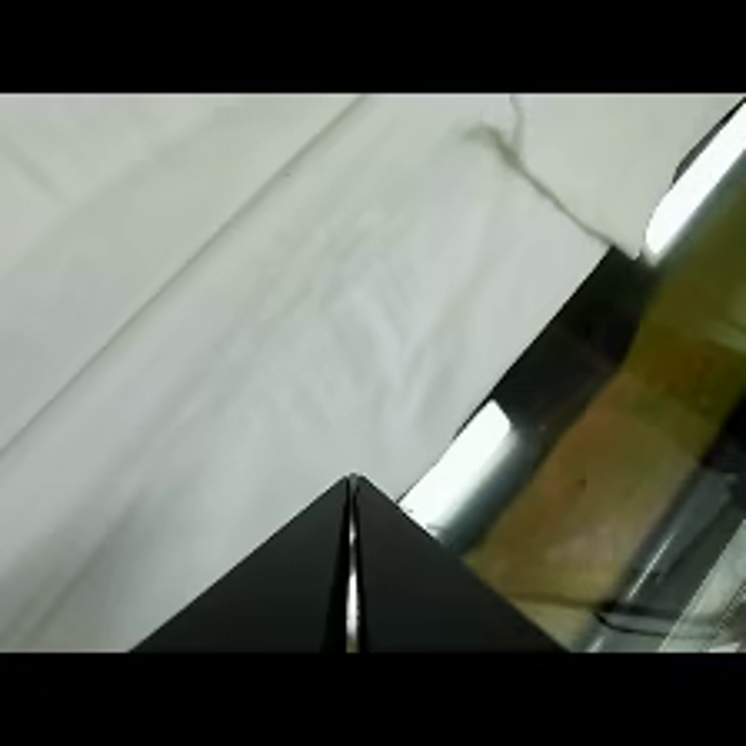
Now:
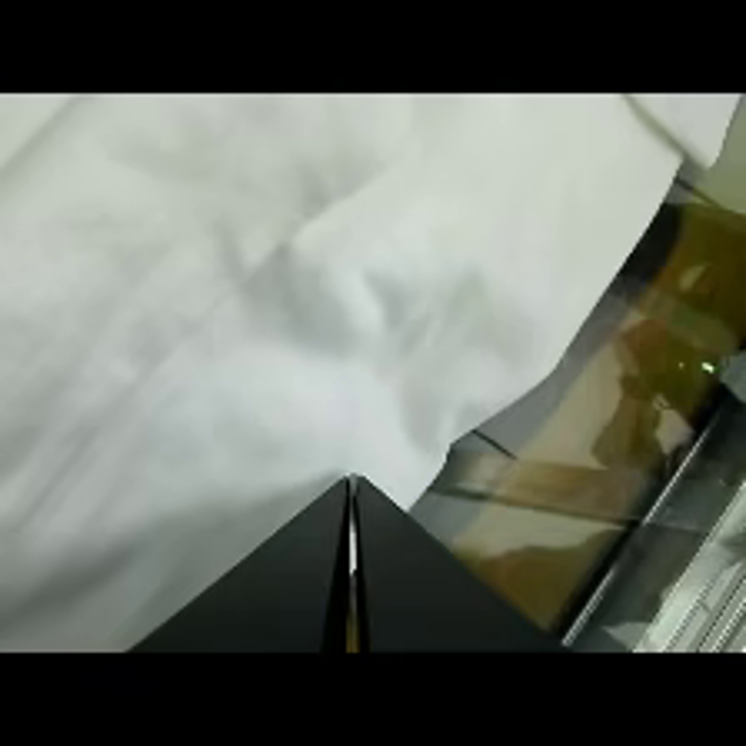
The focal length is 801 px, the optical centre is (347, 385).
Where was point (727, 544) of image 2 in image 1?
[715, 613]
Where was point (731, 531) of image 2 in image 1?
[717, 600]
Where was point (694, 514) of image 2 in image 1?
[682, 582]
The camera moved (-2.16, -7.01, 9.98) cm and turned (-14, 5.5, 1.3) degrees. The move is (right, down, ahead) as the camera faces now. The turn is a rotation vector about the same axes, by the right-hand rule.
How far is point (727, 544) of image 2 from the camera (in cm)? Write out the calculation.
Same point in image 1: (715, 613)
Lens distortion: small
Without the rotation = (715, 613) rotated by (14, -5.5, -1.3) degrees = (617, 400)
Shift in y = 400 - 544 = -144 px
Pixels from centre = 400 - 385 = 15 px
Depth = (focal length * move down - pixels from centre * move ahead) / shift = (801 * (-7.01) - 15 * 9.98) / (-144) = (-5615.01 - 149.7) / (-144) = -5764.71 / (-144) = 40.0 cm
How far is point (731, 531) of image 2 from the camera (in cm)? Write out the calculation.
Same point in image 1: (717, 600)
Lens distortion: small
Without the rotation = (717, 600) rotated by (14, -5.5, -1.3) degrees = (619, 388)
Shift in y = 388 - 531 = -143 px
Pixels from centre = 388 - 385 = 3 px
Depth = (focal length * move down - pixels from centre * move ahead) / shift = (801 * (-7.01) - 3 * 9.98) / (-143) = (-5615.01 - 29.94) / (-143) = -5644.95 / (-143) = 39.5 cm
